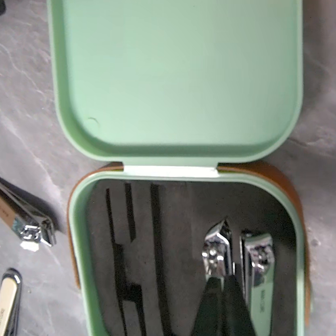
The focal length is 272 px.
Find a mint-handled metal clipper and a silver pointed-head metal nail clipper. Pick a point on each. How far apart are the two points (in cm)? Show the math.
Mint-handled metal clipper: at (260, 278), depth ≈ 11.9 cm
Silver pointed-head metal nail clipper: at (217, 252), depth ≈ 12.1 cm
Gap across the image ≈ 2.1 cm
Depth gap = 12.1 - 11.9 = 0.2 cm
Total distance = √(gap across the image² + depth gap²) = √(2.1² + 0.2²) = 2.1 cm
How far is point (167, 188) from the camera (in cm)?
12.6
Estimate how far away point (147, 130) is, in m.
0.121
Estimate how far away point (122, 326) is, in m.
0.145
